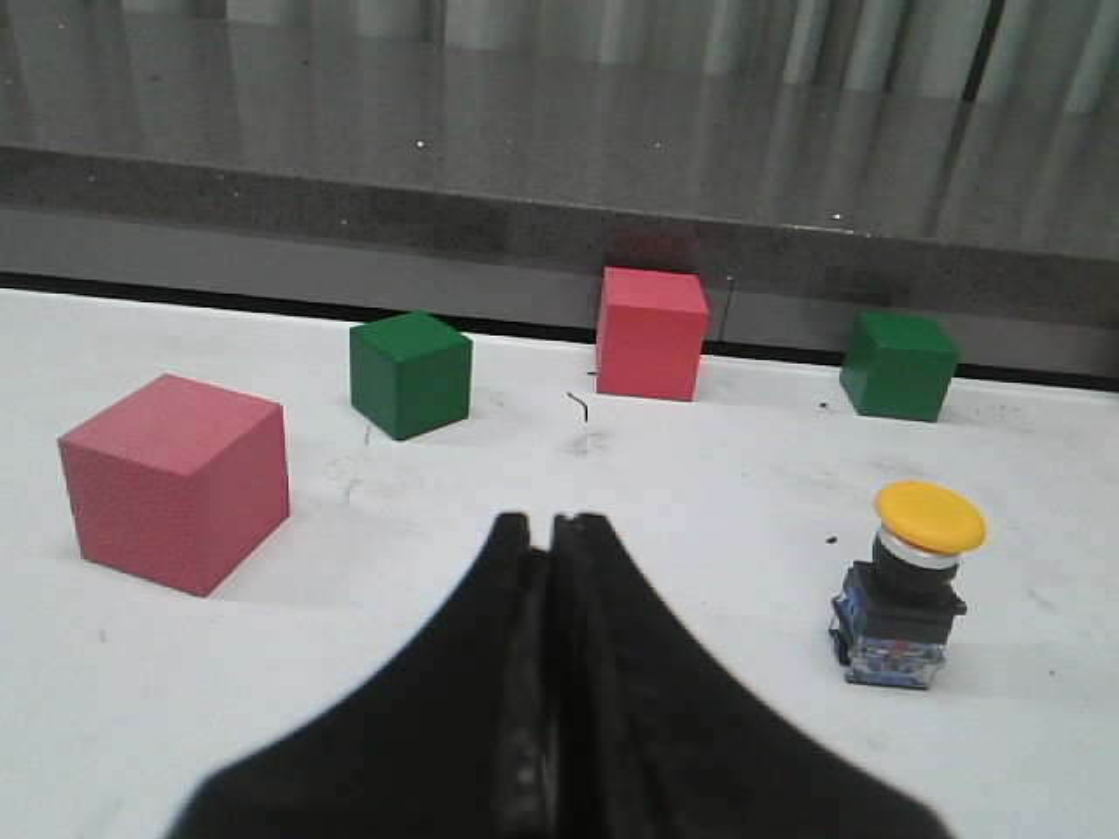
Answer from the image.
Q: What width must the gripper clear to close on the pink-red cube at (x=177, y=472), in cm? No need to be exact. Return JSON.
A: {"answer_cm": 9}
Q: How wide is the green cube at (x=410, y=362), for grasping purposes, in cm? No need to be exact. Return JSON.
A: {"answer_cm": 6}
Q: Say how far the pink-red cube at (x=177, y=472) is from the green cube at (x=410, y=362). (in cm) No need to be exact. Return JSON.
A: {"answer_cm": 14}
